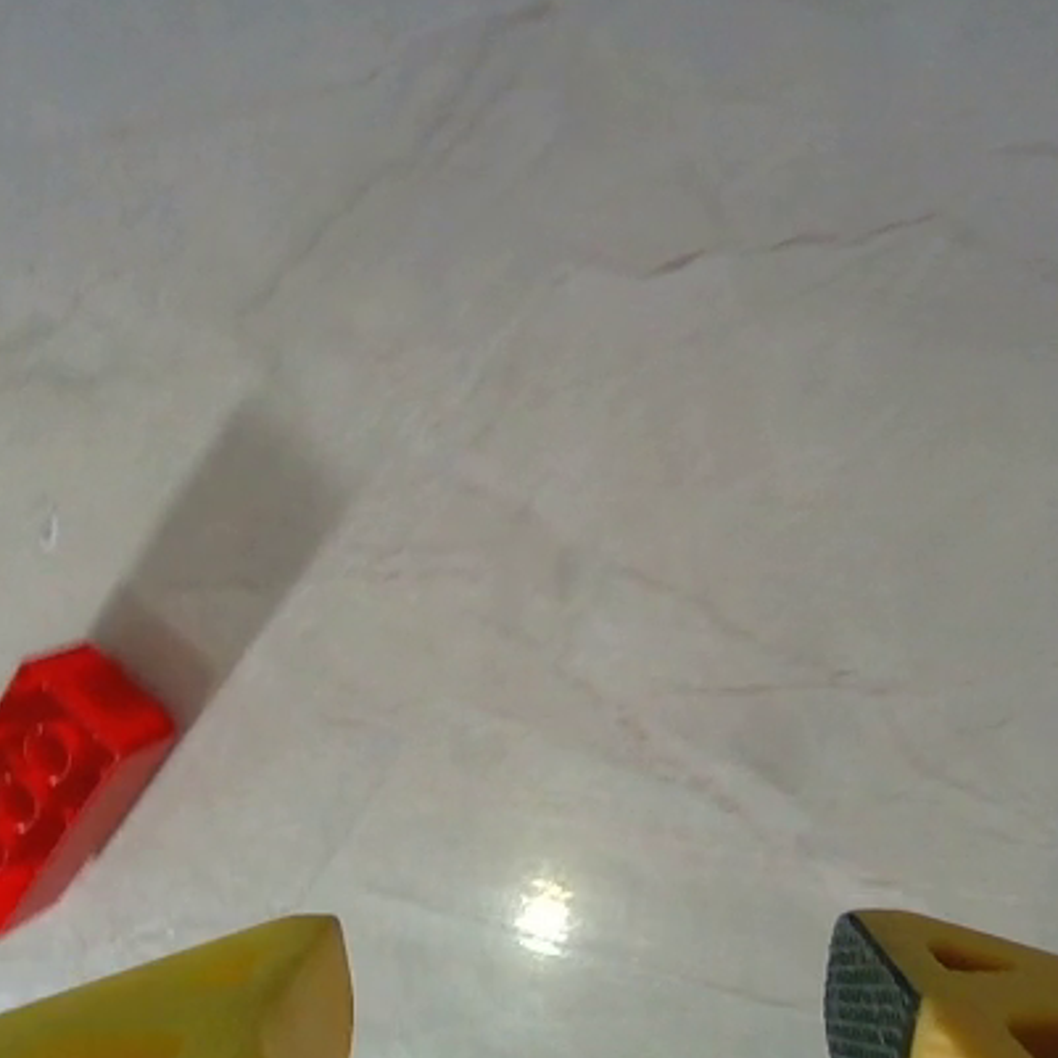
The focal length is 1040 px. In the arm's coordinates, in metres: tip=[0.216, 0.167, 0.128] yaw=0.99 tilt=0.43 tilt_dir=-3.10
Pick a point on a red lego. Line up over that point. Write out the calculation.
Red lego: at (72, 745)
Where the gripper would land: (740, 692)
Offset right in the image ≈ -0.142 m
Offset up in the image ≈ -0.015 m
Image right, in the arm's axes = (cos(yaw), sin(yaw)) = (cos(0.99), sin(0.99)) = (0.549, 0.836)
Image up, in the arm's axes = (-sin(yaw), cos(yaw)) = (-0.836, 0.549)
Move = offset right · image right + offset up · image up = -0.142 · (0.549, 0.836) + (-0.015) · (-0.836, 0.549) = (-0.065, -0.127) m
New position = tip + move = (0.216, 0.167) + (-0.065, -0.127) = (0.151, 0.040) m
Length of the move = √((-0.065)² + (-0.127)²) = 0.143 m
Already lined up (within 0.02 m)? 0.143 ≥ 0.02, so no
